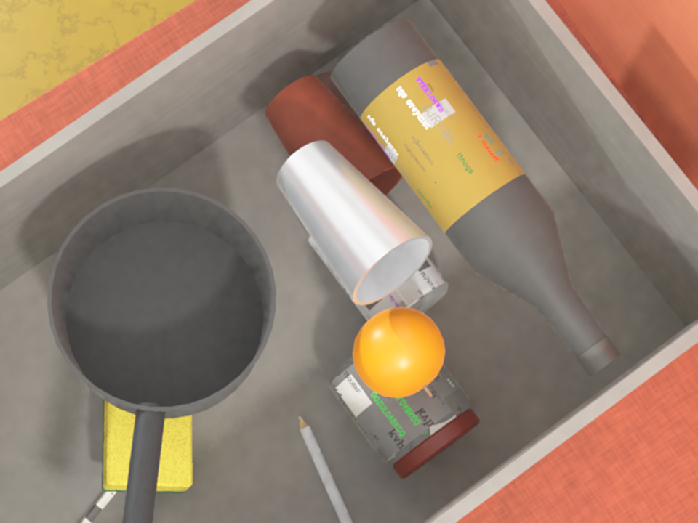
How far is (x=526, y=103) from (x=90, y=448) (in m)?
0.482

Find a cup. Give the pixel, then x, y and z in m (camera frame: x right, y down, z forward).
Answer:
[352,223], at (0.003, -0.028, 1.026)

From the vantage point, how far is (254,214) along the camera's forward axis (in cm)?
124.4

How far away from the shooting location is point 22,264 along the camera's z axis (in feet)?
3.971

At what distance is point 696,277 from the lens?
43.76 inches

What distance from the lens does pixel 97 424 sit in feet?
3.970

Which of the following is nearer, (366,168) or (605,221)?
(366,168)

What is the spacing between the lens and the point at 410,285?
1156 millimetres

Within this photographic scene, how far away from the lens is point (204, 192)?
1249mm

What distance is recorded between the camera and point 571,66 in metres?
1.061

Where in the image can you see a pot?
(161, 314)

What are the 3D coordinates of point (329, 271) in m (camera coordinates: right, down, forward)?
(-0.018, 0.009, 1.234)

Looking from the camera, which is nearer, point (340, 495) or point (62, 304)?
point (62, 304)

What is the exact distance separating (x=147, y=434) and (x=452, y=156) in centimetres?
30.3

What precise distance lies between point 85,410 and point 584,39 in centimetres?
55.7

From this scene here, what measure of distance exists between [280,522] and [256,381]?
0.122 m

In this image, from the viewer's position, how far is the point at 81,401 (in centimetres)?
121.4

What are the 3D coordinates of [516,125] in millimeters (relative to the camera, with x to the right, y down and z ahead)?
(151, -123, 1258)

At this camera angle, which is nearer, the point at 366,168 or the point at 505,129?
the point at 366,168
